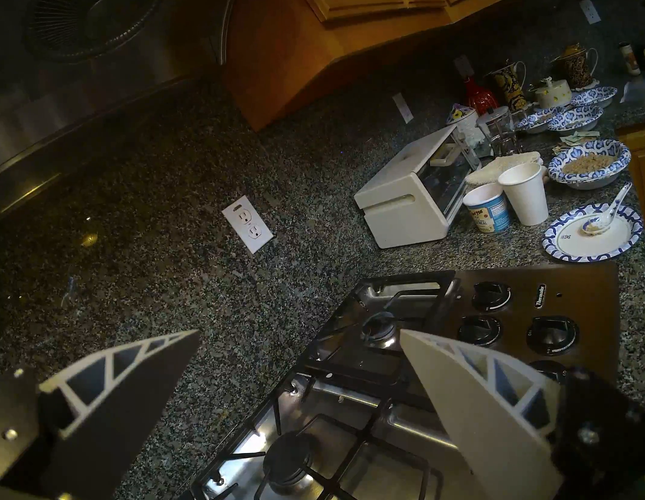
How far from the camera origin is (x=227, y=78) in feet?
1.998

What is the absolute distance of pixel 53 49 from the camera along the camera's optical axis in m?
0.275

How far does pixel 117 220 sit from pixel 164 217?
8.2cm

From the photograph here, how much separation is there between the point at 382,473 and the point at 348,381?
0.162m

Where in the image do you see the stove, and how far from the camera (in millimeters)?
(335, 439), 401 millimeters

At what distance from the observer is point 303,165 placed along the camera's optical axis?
2.446ft

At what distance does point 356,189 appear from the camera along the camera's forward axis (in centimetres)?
86.1

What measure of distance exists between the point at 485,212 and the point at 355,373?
0.430 m

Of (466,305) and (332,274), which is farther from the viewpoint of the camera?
(332,274)

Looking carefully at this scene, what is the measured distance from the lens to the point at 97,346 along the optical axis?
42.2cm

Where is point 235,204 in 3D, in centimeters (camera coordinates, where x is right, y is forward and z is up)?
(-18.4, 61.5, 9.7)

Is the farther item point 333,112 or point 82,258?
point 333,112

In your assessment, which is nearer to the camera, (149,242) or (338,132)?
(149,242)

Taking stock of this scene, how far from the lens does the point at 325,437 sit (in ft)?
1.355

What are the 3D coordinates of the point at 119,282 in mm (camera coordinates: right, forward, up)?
(-345, 458, -55)

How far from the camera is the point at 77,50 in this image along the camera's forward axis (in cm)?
31.0

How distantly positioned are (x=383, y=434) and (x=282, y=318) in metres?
0.339

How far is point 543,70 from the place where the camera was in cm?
118.6
